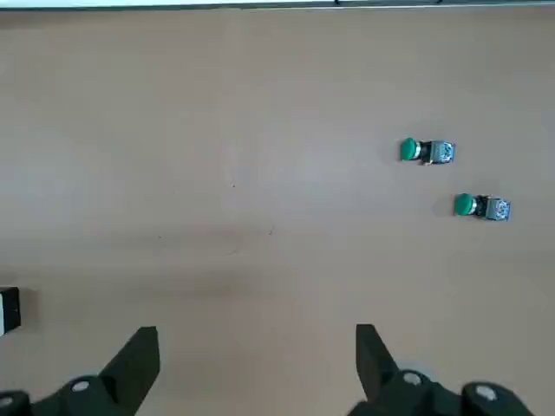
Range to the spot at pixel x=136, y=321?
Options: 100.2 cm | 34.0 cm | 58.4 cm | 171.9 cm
58.4 cm

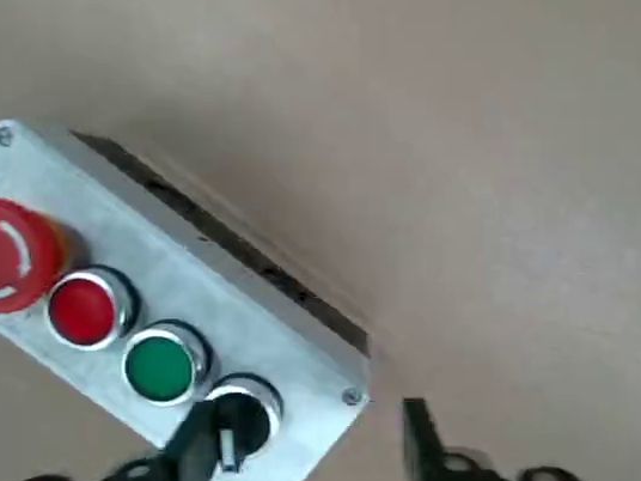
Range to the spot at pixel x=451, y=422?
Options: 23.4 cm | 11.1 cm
23.4 cm

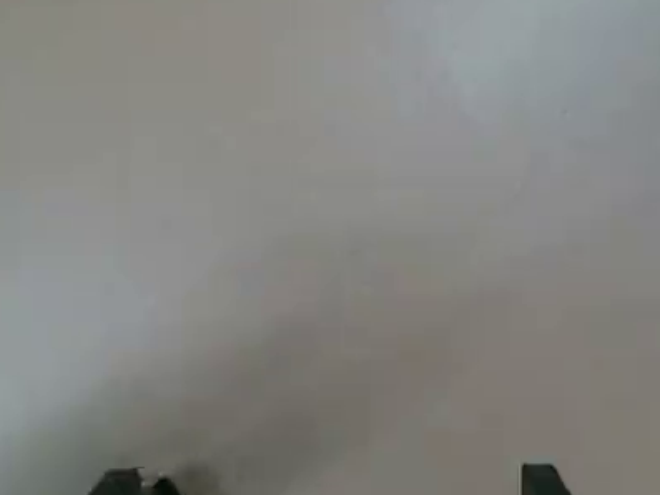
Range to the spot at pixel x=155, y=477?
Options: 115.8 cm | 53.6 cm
53.6 cm

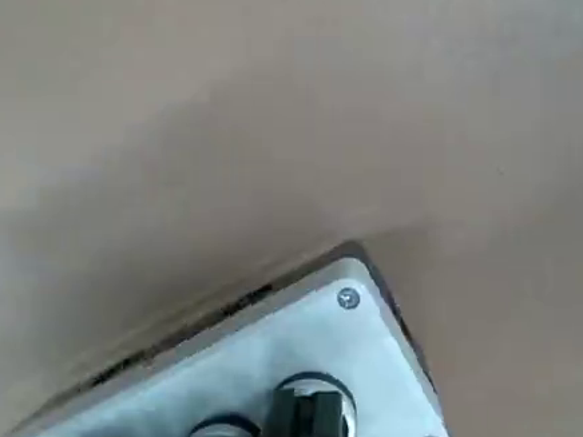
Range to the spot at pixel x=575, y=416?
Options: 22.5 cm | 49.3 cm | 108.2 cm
22.5 cm

